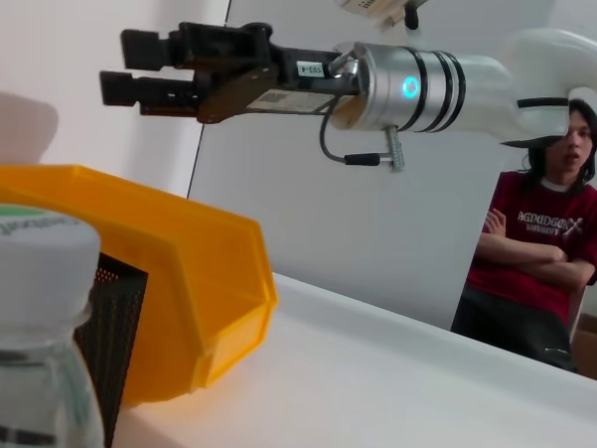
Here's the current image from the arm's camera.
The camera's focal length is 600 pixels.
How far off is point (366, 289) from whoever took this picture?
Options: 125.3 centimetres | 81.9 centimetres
81.9 centimetres
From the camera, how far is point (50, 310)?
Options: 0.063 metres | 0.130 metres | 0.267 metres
0.130 metres
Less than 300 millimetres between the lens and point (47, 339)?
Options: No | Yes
Yes
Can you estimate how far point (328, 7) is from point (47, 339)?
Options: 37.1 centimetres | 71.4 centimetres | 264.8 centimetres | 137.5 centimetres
71.4 centimetres
